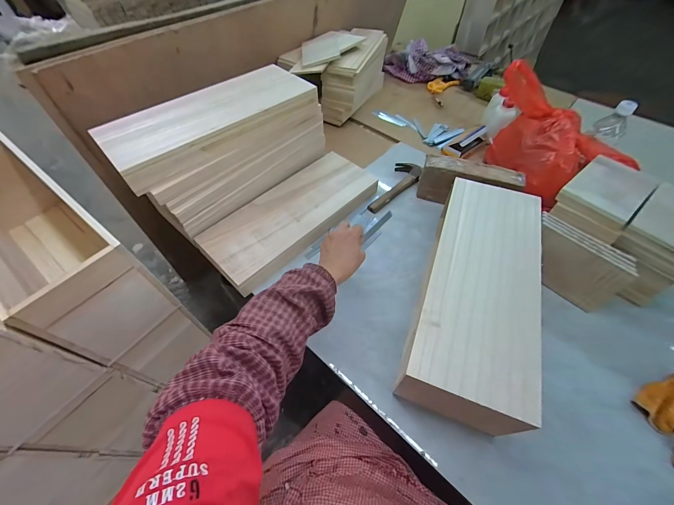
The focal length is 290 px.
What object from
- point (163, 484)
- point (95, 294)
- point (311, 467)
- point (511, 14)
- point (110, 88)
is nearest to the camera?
point (163, 484)

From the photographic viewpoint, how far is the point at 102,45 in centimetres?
56.5

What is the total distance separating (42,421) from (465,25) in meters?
1.82

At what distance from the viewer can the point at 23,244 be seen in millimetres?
536

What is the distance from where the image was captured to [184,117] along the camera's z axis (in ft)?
1.77

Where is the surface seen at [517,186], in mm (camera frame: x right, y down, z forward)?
(350, -128, 568)

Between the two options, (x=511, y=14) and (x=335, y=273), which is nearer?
(x=335, y=273)

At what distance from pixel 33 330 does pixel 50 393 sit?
112mm

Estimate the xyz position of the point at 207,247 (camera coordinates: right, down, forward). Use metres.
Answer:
(-0.254, -0.011, 0.574)

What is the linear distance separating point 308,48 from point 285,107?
409 millimetres

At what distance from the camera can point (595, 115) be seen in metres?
0.70

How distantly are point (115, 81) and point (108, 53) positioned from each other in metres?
0.06

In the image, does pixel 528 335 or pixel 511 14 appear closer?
pixel 528 335

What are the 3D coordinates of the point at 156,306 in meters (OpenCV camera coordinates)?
(-0.265, 0.078, 0.429)

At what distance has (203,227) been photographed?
0.59 meters

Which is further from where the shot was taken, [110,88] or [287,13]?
[287,13]

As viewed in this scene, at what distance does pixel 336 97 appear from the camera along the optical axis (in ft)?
2.74

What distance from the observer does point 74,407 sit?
400 millimetres

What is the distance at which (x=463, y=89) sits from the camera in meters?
0.99

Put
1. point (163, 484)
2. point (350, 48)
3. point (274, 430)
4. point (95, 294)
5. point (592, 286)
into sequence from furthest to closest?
point (274, 430), point (350, 48), point (592, 286), point (95, 294), point (163, 484)

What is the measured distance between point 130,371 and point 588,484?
0.67 m

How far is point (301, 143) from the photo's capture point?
26.82 inches

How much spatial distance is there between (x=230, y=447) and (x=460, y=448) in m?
0.35
